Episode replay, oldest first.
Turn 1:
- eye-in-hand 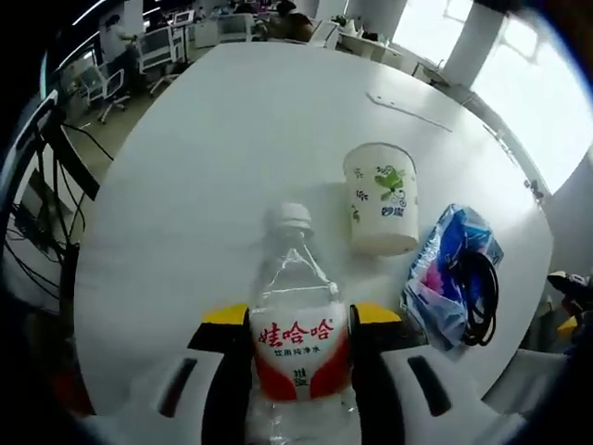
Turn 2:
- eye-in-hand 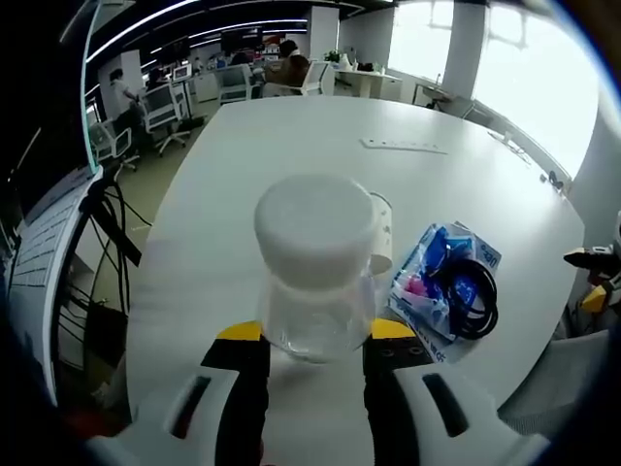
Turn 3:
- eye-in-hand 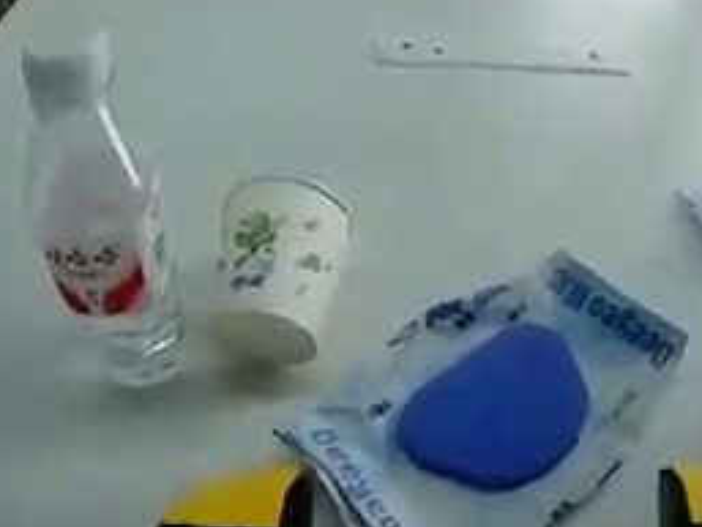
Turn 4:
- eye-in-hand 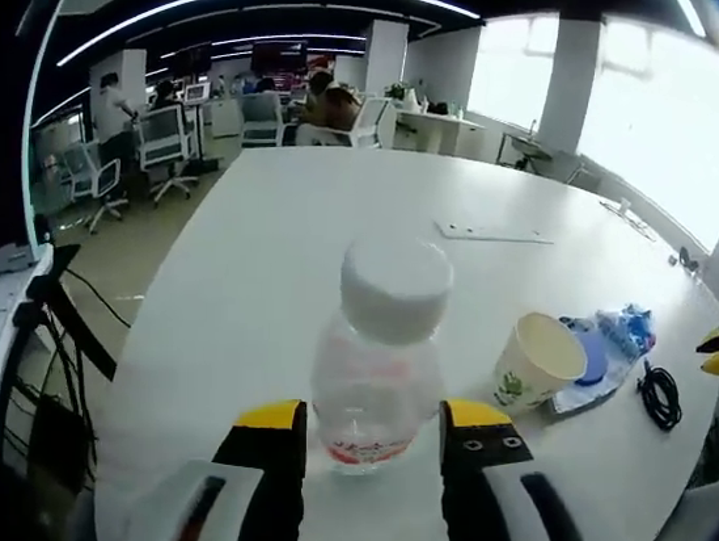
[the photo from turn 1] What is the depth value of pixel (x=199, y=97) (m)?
~0.253 metres
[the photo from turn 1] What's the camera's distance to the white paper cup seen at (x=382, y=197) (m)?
~0.129 metres
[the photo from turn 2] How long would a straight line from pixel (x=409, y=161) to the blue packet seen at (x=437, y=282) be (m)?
~0.331 metres
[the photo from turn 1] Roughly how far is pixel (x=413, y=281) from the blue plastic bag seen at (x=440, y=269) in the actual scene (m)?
~0.033 metres
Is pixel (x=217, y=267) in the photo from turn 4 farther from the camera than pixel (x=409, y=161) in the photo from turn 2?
nope
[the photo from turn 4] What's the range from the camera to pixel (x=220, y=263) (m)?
~0.338 metres
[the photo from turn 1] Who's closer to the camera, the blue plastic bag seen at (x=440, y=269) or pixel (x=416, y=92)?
the blue plastic bag seen at (x=440, y=269)
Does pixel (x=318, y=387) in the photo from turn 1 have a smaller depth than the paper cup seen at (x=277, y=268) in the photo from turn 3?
yep
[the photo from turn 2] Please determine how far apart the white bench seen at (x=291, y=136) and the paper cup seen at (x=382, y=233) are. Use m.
~0.384 metres
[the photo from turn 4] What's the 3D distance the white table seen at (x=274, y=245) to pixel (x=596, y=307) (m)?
~0.526 metres
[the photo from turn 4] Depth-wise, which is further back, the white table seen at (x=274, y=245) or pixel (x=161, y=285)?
the white table seen at (x=274, y=245)
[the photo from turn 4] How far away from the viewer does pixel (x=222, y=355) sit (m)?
~0.231 metres
